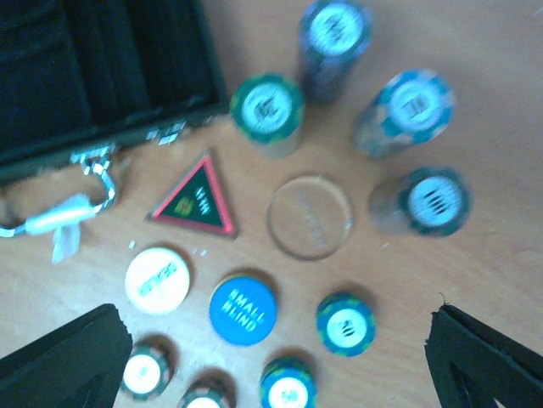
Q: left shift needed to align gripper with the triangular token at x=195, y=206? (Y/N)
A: Y
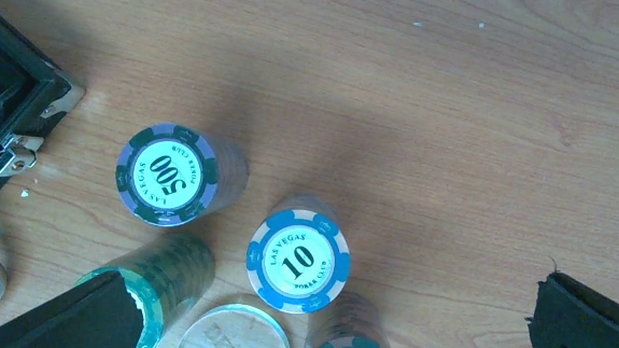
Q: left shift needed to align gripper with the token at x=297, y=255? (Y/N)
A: Y
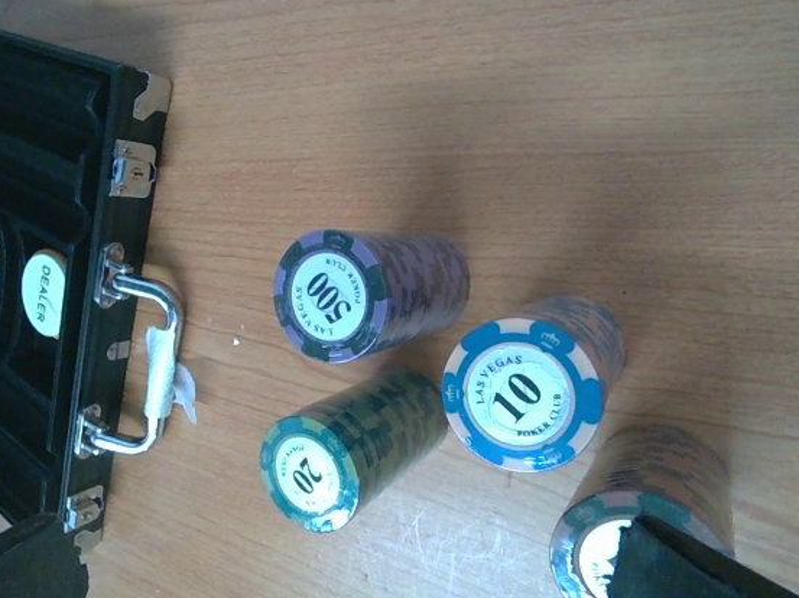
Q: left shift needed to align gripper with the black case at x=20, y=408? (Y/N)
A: Y
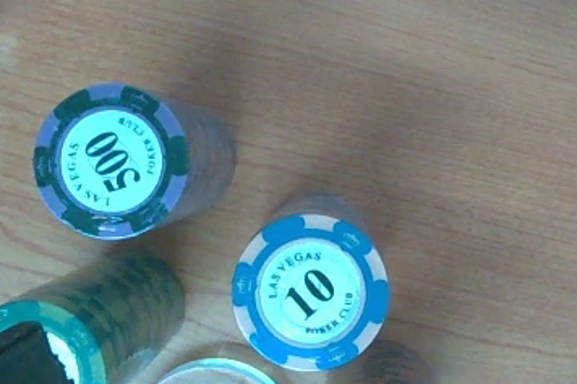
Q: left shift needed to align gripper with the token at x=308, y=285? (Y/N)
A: Y
